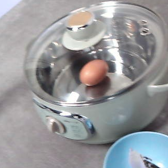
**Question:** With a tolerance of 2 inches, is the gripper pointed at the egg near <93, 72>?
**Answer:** No.

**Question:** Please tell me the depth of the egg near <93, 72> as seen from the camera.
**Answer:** Around 17.0 inches.

